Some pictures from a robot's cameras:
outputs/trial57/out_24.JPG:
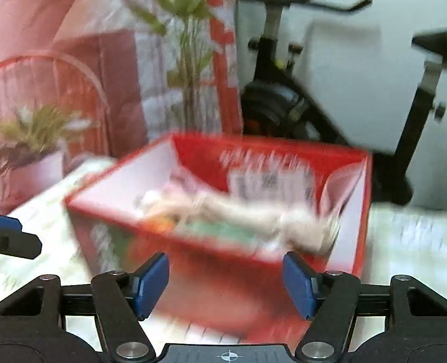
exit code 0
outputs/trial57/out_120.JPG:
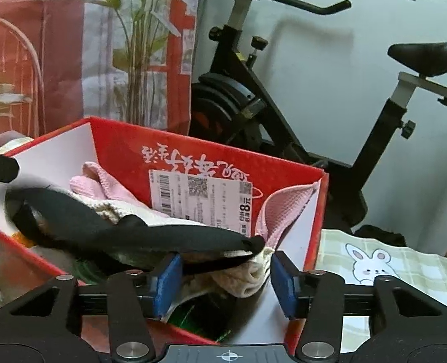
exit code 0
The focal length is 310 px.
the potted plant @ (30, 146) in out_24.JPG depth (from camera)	62.8 cm.
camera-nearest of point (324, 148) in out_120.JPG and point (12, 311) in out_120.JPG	Point (12, 311) in out_120.JPG.
